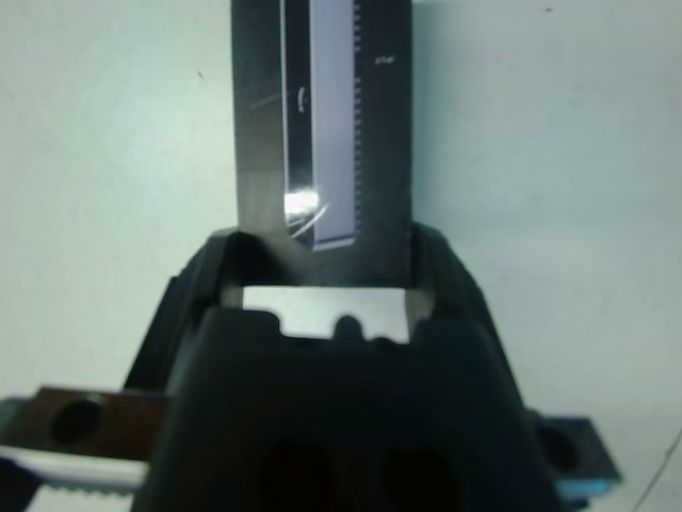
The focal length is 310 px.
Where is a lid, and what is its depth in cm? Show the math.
Position in the image: (321, 118)
Edges: (234, 144), (411, 144)
Size in pixels = 411 − 234 = 177 px
Physical size ≈ 5.7 cm
Depth = focal length × physical size / size in pixels = 310 × 5.7 / 177 = 10.0 cm
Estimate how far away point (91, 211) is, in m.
0.17
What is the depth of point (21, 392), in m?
0.22
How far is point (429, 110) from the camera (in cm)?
13.7
